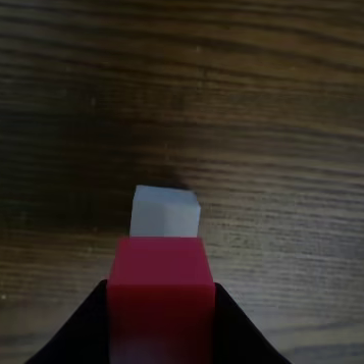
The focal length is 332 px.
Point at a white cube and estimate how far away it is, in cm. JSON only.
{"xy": [164, 212], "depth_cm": 12.9}
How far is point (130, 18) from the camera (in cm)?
13.7
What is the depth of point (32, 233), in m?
0.154
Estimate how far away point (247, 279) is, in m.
0.160
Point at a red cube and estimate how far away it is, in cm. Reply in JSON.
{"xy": [161, 288], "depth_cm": 7.9}
